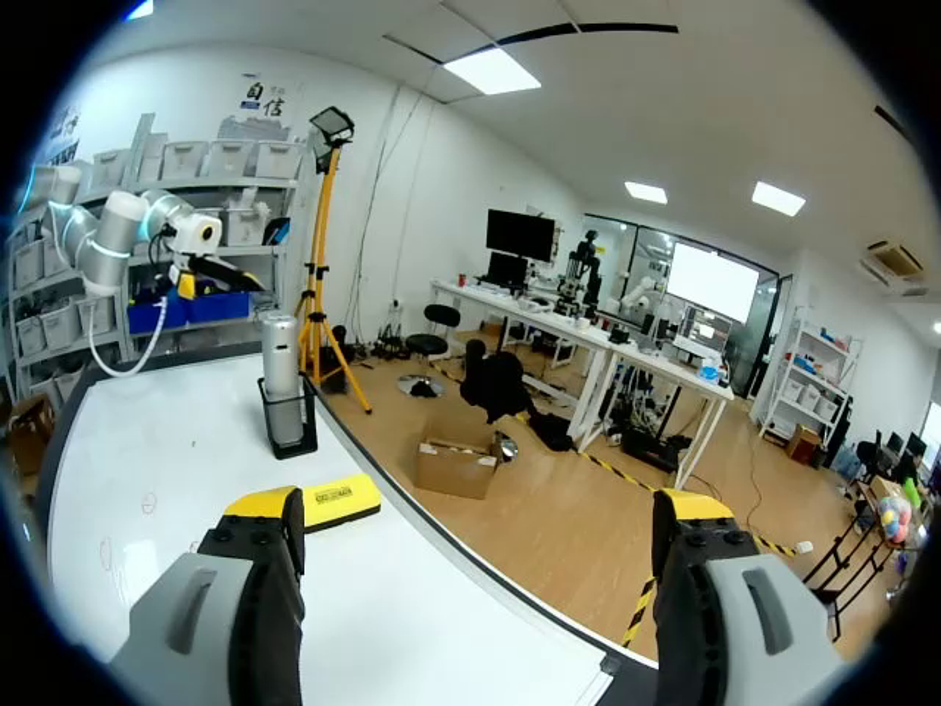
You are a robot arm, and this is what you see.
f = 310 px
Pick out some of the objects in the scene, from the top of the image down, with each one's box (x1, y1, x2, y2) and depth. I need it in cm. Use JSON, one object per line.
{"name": "white storage bin", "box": [256, 141, 303, 179], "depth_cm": 125.6}
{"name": "black monitor", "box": [487, 209, 554, 262], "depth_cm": 233.8}
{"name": "white storage bin", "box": [225, 209, 268, 246], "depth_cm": 129.7}
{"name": "white projection screen", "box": [666, 243, 759, 324], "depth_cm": 146.6}
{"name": "white desk", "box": [431, 279, 610, 438], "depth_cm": 174.1}
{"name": "black stool", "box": [397, 304, 460, 397], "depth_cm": 228.9}
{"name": "black metal holder", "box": [257, 372, 318, 460], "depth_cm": 39.8}
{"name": "cardboard box", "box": [415, 415, 500, 499], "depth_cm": 129.2}

